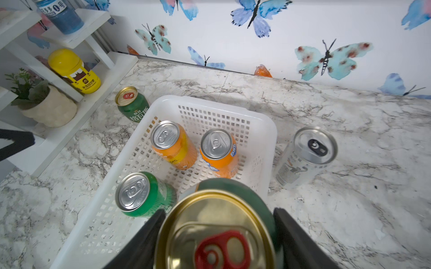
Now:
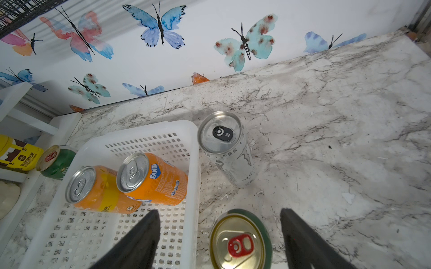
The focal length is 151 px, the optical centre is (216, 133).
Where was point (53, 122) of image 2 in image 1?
[110, 56]
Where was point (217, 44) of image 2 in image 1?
[300, 48]
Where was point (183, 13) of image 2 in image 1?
[285, 7]
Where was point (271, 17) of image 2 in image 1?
[367, 46]
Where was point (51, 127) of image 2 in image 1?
[111, 61]
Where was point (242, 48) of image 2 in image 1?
[321, 61]
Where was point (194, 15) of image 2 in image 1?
[293, 13]
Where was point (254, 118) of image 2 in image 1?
hidden
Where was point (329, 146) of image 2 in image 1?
[375, 186]
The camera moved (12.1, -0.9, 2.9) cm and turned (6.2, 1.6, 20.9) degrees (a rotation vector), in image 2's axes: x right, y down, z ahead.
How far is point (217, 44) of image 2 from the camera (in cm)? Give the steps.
Same point in image 1: (300, 48)
Lens distortion: small, but non-square pixels can throw off triangulation
Depth by eye ≈ 37.8 cm
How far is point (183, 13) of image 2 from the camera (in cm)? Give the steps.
Same point in image 1: (285, 7)
Lens distortion: small, but non-square pixels can throw off triangulation
Depth by eye ≈ 33.4 cm
